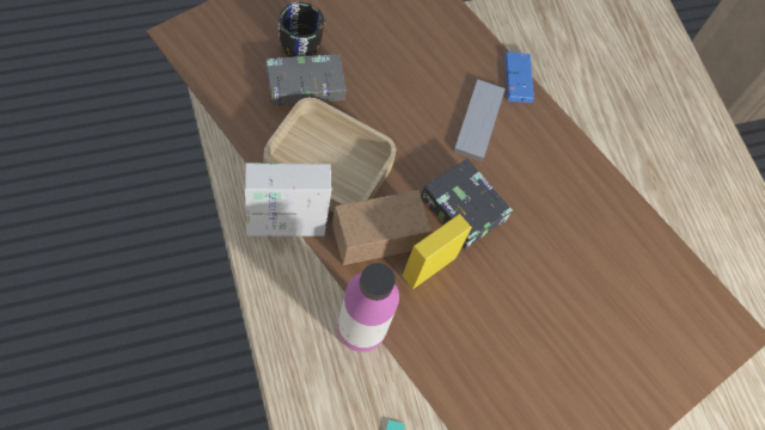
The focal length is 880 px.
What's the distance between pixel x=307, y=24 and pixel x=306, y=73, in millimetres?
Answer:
73 millimetres
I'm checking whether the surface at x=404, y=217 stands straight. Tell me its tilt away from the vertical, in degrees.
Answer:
90 deg
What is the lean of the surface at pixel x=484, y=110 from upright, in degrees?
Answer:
90 deg
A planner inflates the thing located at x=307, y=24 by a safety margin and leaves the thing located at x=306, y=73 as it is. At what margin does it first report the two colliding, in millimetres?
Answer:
6 millimetres
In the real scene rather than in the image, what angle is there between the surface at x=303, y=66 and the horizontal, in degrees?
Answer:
0 deg
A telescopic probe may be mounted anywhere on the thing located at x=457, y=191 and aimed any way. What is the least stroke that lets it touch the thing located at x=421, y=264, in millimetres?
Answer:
14 millimetres
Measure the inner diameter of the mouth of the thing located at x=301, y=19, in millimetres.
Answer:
44 millimetres
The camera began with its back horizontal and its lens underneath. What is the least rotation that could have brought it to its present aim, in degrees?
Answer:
27 deg
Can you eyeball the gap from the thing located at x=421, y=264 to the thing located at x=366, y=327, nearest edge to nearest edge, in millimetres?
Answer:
44 millimetres
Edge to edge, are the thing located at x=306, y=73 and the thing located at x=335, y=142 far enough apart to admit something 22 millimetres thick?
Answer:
no
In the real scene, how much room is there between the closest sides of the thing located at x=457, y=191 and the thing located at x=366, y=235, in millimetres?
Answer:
16 millimetres
